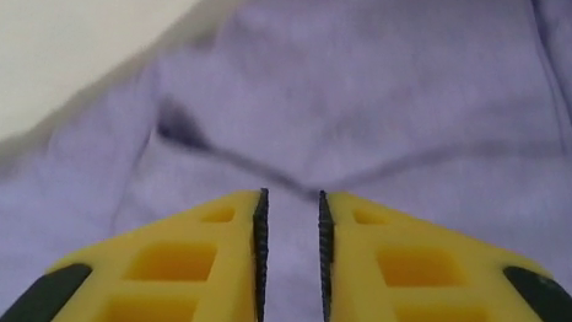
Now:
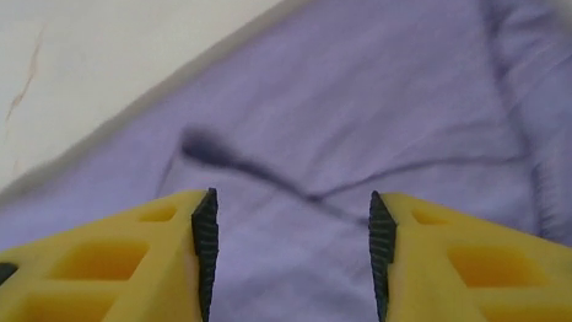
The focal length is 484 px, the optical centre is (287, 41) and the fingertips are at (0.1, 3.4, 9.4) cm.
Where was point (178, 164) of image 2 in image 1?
[154, 149]
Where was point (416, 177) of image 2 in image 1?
[437, 172]
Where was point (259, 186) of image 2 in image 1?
[246, 178]
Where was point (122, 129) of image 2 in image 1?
[89, 106]
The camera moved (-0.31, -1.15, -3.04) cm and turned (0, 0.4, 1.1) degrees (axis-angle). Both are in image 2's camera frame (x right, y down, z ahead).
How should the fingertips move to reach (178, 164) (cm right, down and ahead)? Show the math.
In image 1: (154, 149)
Lens distortion: small
Corrected for the turn = (154, 149) rotated by (0, -0.4, -1.1) degrees = (152, 152)
Shift in x = 152 - 178 = -26 px
Pixels from centre = 152 - 287 = -135 px
Depth = (focal length × move right - pixels from centre × move ahead) / shift = (484 × (-0.31) - (-135) × (-3.04)) / (-26) = (-150.04 - 410.4) / (-26) = -560.44 / (-26) = 21.6 cm
Right of the camera = (x - centre x) × depth / focal length = (178 - 287) × 21.6 / 484 = -4.9 cm
Down from the camera = (y - centre y) × depth / focal length = (164 - 41) × 21.6 / 484 = 5.5 cm
Offset = (right, down, depth) - fingertips = (-4.9, 5.5, 21.6) - (0.1, 3.4, 9.4) = (-5.0, 2.1, 12.2) cm
Is that point where the fingertips would close? no
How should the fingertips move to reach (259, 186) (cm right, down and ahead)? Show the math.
In image 1: (246, 178)
Lens distortion: small
Corrected for the turn = (246, 178) rotated by (0, -0.4, -1.1) degrees = (245, 179)
Shift in x = 245 - 259 = -14 px
Pixels from centre = 245 - 287 = -42 px
Depth = (focal length × move right - pixels from centre × move ahead) / shift = (484 × (-0.31) - (-42) × (-3.04)) / (-14) = (-150.04 - 127.68) / (-14) = -277.72 / (-14) = 19.8 cm
Right of the camera = (x - centre x) × depth / focal length = (259 - 287) × 19.8 / 484 = -1.1 cm
Down from the camera = (y - centre y) × depth / focal length = (186 - 41) × 19.8 / 484 = 5.9 cm
Offset = (right, down, depth) - fingertips = (-1.1, 5.9, 19.8) - (0.1, 3.4, 9.4) = (-1.2, 2.5, 10.4) cm
Is that point where the fingertips would close? no
